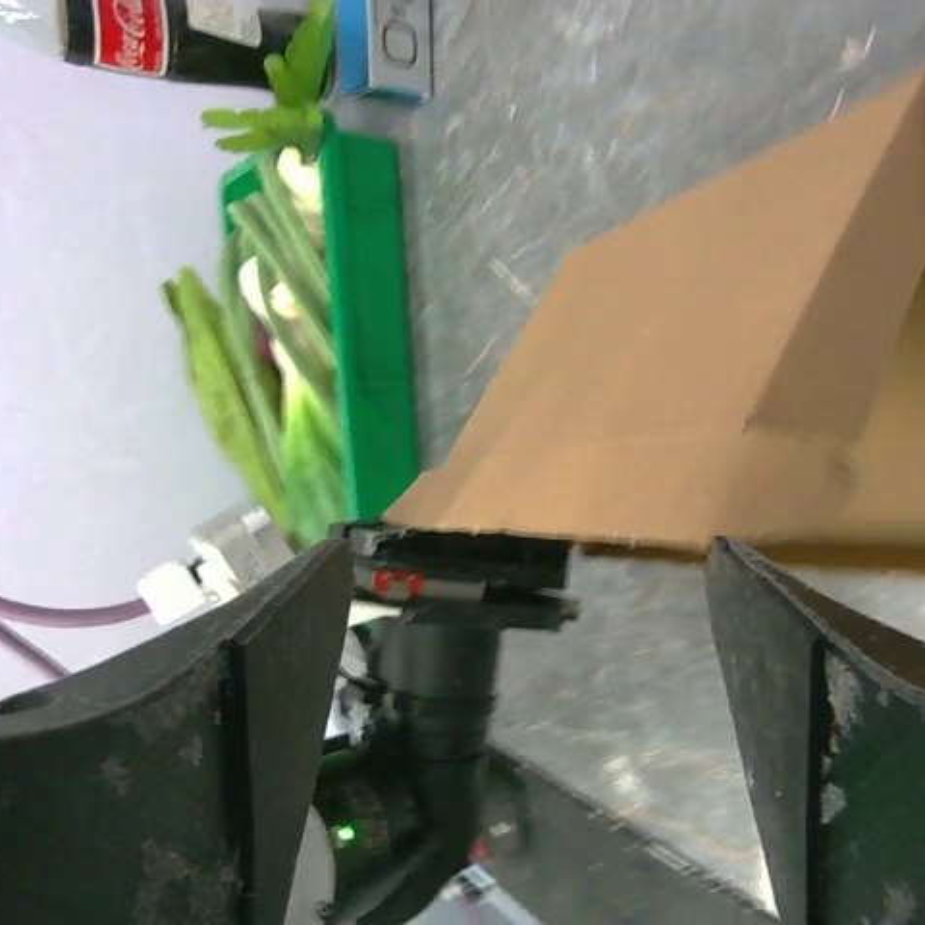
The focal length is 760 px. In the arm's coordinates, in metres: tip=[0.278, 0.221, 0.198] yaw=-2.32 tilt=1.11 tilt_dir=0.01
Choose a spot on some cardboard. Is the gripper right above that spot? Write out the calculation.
Cardboard: pixel (775, 365)
Where the gripper would land: (670, 523)
Error right in the picture ≈ 0.008 m
Error up in the picture ≈ 0.034 m
Picture right, in the arm's axes = (cos(yaw), sin(yaw)) = (cos(-2.32), sin(-2.32)) = (-0.681, -0.732)
Picture up, in the arm's axes = (-sin(yaw), cos(yaw)) = (0.732, -0.681)
Move = error right × picture right + error up × picture up = 0.008 × (-0.681, -0.732) + 0.034 × (0.732, -0.681) = (0.019, -0.029) m
Target = tip + move = (0.278, 0.221) + (0.019, -0.029) = (0.297, 0.192) m
Length of the move = √(0.019² + (-0.029)²) = 0.035 m
Lined up (within 0.02 m)? 0.035 ≥ 0.02, so no
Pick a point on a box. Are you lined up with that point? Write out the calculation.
Box: pixel (384, 39)
Where the gripper would land: (670, 523)
Error right in the picture ≈ -0.339 m
Error up in the picture ≈ 0.219 m
Picture right, in the arm's axes = (cos(yaw), sin(yaw)) = (cos(-2.32), sin(-2.32)) = (-0.681, -0.732)
Picture up, in the arm's axes = (-sin(yaw), cos(yaw)) = (0.732, -0.681)
Move = error right × picture right + error up × picture up = -0.339 × (-0.681, -0.732) + 0.219 × (0.732, -0.681) = (0.391, 0.099) m
Target = tip + move = (0.278, 0.221) + (0.391, 0.099) = (0.669, 0.320) m
Length of the move = √(0.391² + 0.099²) = 0.403 m
Lined up (within 0.02 m)? 0.403 ≥ 0.02, so no
